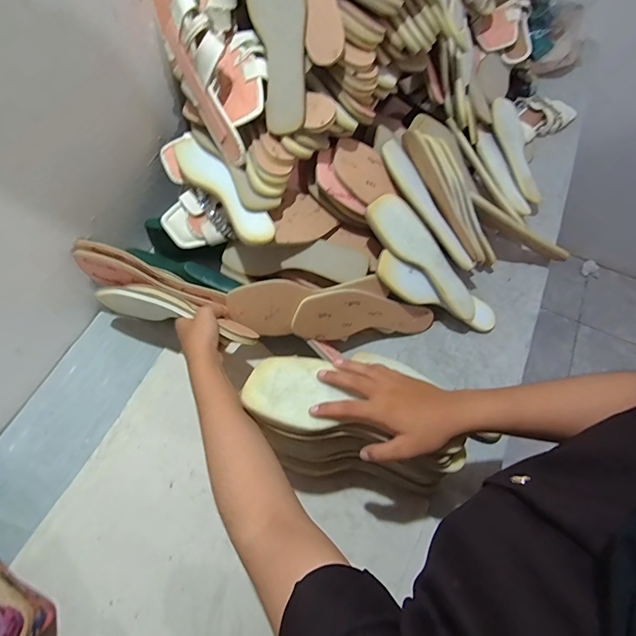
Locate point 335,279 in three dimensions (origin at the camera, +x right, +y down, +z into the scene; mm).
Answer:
(26, -60, 622)

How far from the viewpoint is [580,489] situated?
10.38 inches

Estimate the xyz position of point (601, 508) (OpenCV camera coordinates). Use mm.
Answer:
(164, 111, 234)

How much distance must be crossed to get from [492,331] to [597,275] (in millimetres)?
1238

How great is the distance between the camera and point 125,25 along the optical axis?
0.52m

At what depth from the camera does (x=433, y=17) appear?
0.59m

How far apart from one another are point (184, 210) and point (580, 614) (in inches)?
24.96

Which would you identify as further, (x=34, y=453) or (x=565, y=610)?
(x=34, y=453)

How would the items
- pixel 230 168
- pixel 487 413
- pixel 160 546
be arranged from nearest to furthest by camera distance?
pixel 487 413
pixel 160 546
pixel 230 168

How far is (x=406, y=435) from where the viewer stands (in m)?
0.40

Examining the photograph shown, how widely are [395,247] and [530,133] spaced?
1.710ft

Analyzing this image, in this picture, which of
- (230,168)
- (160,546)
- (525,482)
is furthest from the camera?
(230,168)

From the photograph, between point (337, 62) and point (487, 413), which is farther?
point (337, 62)

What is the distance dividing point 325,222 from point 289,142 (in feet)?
0.42

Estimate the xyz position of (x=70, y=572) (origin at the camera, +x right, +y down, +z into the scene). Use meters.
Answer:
(-0.318, 0.327, 0.517)

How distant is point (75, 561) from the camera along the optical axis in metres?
0.52

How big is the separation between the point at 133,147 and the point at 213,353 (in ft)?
1.26

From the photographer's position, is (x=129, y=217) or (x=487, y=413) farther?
(x=129, y=217)

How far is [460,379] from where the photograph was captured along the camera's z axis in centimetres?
64.0

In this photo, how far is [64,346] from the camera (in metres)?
0.64

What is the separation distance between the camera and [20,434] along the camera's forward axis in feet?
1.92

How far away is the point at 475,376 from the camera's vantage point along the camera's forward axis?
64.3 centimetres

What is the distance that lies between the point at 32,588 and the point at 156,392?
0.901 feet
